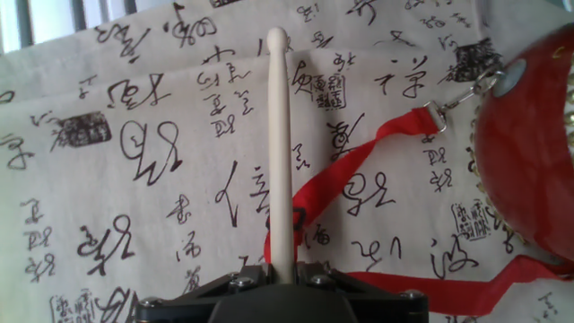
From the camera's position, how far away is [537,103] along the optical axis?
0.832 feet

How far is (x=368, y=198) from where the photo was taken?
12.66 inches

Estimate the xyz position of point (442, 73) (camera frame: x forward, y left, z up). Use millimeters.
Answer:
(333, -125, 69)

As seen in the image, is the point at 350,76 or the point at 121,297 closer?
the point at 121,297

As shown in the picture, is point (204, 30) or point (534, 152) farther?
point (204, 30)

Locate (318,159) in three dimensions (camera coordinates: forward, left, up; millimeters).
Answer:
(323, -23, -1)

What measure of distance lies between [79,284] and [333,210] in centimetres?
18.9

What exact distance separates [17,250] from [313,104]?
23.9 centimetres

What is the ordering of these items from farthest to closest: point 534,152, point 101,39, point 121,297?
1. point 101,39
2. point 121,297
3. point 534,152

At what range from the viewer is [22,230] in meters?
0.285

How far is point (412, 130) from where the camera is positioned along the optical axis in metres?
0.329

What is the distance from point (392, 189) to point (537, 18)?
0.695 ft

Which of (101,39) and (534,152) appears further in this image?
(101,39)

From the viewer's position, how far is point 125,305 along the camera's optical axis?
0.284 meters

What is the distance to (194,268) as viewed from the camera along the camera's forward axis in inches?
11.58

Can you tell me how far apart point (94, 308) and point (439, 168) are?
28.0 cm

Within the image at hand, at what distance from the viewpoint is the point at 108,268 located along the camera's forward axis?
11.36 inches

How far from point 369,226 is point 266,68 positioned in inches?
5.71

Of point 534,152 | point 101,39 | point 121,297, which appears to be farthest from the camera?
point 101,39

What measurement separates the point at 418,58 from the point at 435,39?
0.026m

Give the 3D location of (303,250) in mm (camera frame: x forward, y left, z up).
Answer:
(307, -11, -70)

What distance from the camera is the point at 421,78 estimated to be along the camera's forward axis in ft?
1.095

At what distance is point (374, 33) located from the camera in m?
0.348
